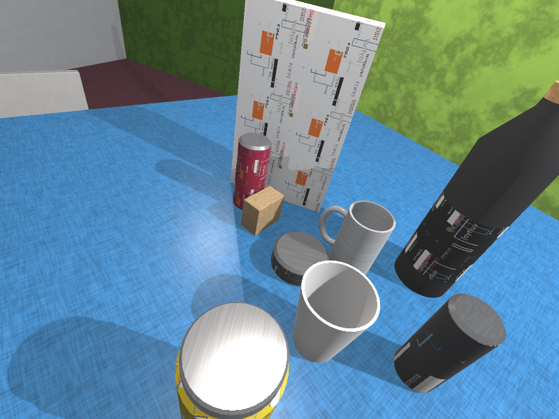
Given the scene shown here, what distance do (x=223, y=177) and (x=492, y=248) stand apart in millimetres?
558

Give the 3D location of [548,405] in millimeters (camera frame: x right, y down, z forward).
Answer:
(334, 243, 359)

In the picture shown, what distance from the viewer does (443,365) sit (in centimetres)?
29.6

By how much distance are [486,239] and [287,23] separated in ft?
1.264

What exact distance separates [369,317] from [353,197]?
1.157 ft

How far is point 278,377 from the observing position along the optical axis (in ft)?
0.638

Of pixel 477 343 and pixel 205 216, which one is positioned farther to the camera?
pixel 205 216

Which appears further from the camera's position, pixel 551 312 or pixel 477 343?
pixel 551 312

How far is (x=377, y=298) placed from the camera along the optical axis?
306mm

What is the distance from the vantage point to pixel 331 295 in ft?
1.188

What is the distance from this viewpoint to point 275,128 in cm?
48.7

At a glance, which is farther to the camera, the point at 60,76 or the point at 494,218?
the point at 60,76

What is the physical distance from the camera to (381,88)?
0.946 metres

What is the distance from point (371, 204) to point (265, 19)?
299 millimetres

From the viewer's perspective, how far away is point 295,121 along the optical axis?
1.542 feet

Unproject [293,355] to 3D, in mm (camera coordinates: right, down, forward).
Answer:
(16, 176, 351)

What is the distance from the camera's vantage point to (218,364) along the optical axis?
194 millimetres

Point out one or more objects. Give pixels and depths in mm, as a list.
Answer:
- box [262,210]: 457 mm
- can [251,166]: 463 mm
